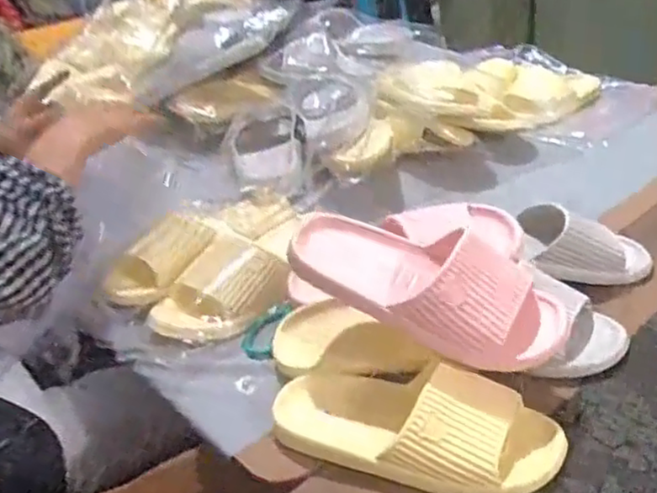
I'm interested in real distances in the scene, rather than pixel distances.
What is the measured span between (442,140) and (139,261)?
1.462 ft

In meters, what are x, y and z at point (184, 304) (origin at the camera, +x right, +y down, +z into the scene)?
(-0.155, 0.066, 0.779)

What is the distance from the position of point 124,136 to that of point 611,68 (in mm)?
1729

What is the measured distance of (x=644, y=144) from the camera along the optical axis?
1009 mm

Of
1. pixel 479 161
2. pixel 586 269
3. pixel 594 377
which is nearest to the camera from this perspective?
pixel 594 377

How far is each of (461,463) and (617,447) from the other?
15.0 cm

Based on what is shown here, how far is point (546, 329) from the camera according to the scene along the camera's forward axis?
580 mm

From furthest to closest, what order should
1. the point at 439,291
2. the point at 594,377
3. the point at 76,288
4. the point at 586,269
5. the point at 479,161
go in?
1. the point at 479,161
2. the point at 76,288
3. the point at 586,269
4. the point at 594,377
5. the point at 439,291

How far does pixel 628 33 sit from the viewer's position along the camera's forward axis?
79.59 inches

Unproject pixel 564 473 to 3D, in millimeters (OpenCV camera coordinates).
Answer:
(202, 194, 547)

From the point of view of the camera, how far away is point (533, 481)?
0.535m

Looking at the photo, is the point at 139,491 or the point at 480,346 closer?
the point at 480,346

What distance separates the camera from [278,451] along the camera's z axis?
626 mm

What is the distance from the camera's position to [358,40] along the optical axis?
4.052ft

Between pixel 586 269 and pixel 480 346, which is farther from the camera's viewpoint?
pixel 586 269

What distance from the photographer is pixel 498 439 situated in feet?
1.760

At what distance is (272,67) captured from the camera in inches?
46.12

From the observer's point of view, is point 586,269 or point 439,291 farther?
point 586,269

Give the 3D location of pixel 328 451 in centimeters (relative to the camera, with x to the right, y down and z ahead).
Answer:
(0.1, 17.6, 57.6)

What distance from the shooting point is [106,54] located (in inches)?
51.17

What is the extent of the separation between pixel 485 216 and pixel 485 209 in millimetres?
17

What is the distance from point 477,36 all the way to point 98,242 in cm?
173.8

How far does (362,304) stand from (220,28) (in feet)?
2.130
